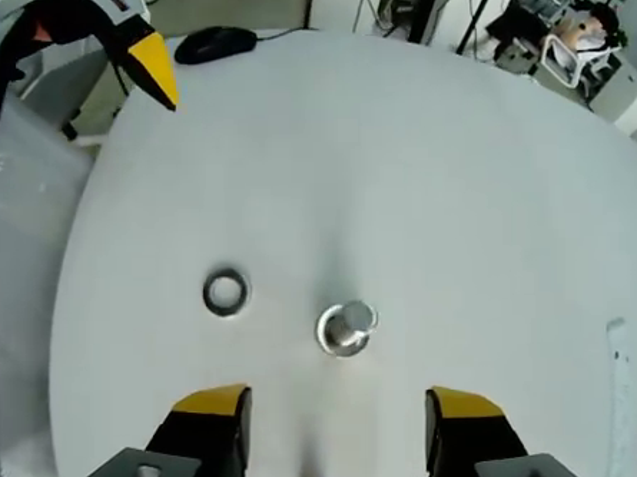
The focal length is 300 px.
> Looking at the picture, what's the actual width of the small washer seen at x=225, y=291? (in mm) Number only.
35
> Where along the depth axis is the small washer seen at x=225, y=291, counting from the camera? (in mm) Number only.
211
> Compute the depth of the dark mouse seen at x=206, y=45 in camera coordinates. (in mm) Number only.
293
